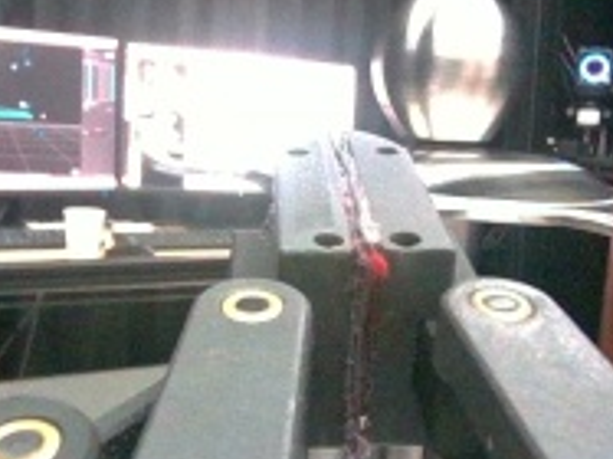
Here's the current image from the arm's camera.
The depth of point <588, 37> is 4.7 feet.
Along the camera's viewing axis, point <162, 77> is 5.4 feet out.
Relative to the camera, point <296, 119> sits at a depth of 6.0 feet.
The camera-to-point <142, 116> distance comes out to 5.3 feet.
